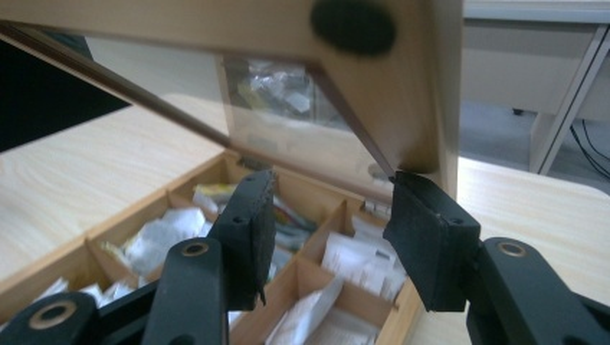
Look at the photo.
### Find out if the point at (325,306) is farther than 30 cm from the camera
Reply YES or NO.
NO

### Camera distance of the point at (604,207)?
roughly 35 cm

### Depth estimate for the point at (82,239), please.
roughly 23 cm

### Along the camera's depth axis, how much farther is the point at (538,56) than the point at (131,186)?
roughly 81 cm

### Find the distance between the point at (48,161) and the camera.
roughly 47 cm

